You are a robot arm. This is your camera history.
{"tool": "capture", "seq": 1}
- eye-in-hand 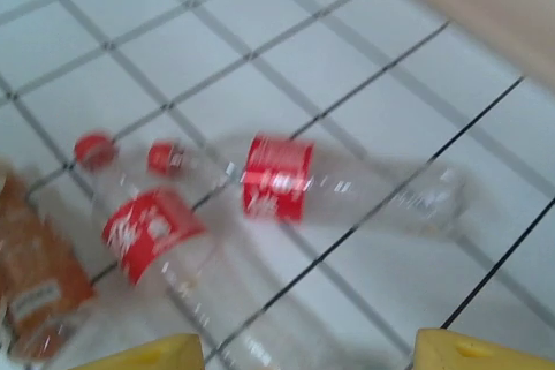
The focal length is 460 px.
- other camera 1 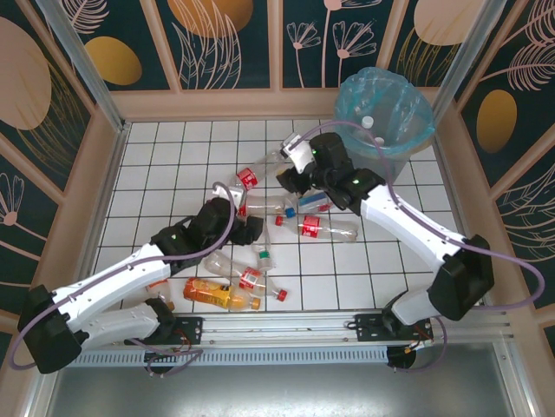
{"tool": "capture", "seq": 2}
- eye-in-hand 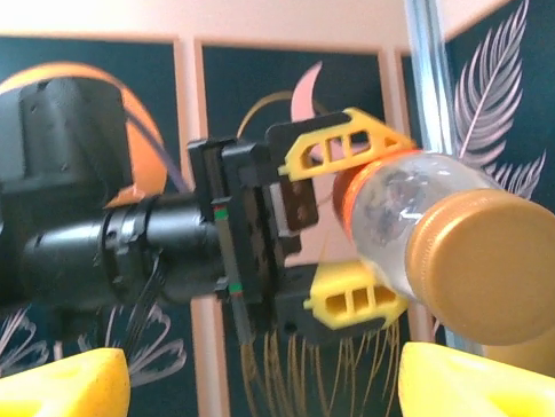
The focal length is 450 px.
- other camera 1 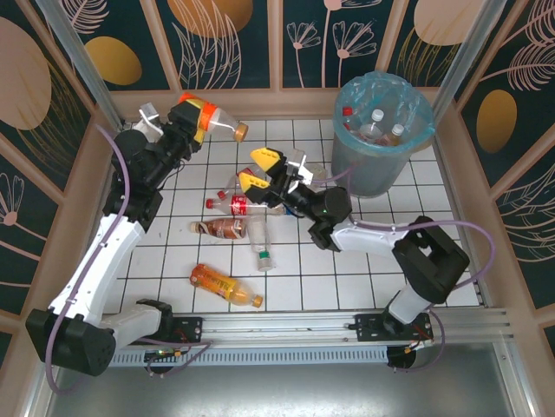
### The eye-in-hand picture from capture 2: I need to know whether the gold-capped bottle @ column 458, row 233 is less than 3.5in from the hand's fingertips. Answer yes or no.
yes

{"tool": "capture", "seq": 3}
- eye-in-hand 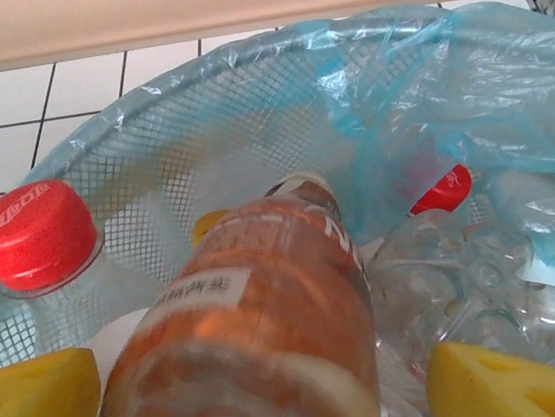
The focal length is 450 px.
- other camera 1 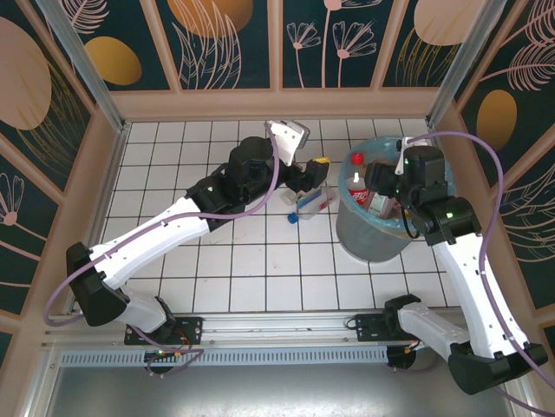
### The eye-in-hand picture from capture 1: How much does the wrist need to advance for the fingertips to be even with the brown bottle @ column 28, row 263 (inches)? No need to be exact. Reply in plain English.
About 6in.

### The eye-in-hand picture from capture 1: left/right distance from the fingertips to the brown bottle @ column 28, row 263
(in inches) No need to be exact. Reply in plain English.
Roughly 7in to the left.

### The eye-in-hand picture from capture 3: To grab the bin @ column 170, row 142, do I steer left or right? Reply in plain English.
The answer is left.

